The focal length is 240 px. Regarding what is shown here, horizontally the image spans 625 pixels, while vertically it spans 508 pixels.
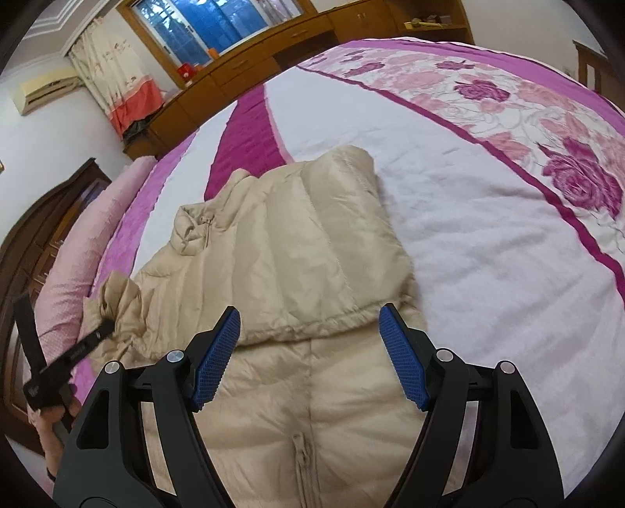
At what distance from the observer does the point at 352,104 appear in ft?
1.221

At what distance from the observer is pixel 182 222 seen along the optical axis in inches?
14.25

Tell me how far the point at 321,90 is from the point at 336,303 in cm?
55.4

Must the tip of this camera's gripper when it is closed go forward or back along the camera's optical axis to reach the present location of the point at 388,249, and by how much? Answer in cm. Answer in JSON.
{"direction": "forward", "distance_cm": 2.4}

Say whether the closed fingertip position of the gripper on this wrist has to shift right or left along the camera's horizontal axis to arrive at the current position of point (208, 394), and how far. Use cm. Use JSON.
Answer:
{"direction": "left", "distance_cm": 3.7}

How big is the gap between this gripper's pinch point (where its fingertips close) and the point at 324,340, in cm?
3.9

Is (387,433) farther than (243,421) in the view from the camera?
No

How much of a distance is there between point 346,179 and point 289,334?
0.131 m

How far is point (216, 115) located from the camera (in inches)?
46.00

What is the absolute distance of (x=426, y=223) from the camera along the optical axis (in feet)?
0.606

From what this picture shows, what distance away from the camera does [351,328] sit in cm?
15.1

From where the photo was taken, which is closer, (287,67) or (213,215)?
(213,215)

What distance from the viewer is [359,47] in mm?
781

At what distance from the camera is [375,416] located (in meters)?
0.108

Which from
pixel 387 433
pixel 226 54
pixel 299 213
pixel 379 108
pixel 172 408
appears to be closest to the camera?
pixel 172 408

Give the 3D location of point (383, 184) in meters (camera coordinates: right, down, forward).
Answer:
(0.077, -0.068, 0.232)

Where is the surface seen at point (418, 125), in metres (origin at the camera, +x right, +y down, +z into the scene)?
(0.144, -0.164, 0.259)

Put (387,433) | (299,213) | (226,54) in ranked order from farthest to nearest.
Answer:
(226,54)
(299,213)
(387,433)

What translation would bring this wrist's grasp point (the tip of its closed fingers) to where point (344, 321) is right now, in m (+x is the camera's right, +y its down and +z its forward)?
(0.023, 0.012, 0.026)

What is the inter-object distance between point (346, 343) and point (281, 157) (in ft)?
1.051

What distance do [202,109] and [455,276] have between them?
2.242m

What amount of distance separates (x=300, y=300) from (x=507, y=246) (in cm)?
16.8

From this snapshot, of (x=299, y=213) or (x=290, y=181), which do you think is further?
(x=290, y=181)

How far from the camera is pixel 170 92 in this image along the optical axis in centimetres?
164.0

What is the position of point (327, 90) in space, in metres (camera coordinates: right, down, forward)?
(0.043, -0.383, 0.482)

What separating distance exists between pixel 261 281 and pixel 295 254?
36mm

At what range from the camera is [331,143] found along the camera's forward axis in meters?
0.323
